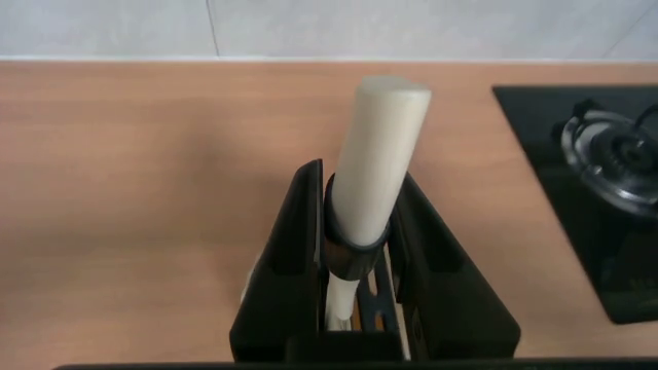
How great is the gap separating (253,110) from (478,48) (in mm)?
413

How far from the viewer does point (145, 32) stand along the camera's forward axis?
1.625ft

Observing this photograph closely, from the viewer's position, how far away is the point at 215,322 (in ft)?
1.127

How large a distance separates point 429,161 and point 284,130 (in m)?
0.209

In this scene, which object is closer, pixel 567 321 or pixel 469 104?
pixel 567 321

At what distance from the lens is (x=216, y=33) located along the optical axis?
51.0 cm

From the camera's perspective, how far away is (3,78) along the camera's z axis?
46.7 cm

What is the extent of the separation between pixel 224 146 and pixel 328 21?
0.840 feet

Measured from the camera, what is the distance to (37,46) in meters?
0.489

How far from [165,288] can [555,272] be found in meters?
0.463

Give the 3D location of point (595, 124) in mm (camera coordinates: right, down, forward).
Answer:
(417, -101, 523)

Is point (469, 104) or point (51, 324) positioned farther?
point (469, 104)

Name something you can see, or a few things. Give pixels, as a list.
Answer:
- cream-handled utensil (380, 134)

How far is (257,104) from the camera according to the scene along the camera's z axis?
49.1cm

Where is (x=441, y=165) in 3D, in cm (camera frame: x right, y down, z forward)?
(15.8, -3.3, 47.7)

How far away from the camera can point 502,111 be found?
0.545 meters

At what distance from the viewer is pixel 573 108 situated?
54.9cm
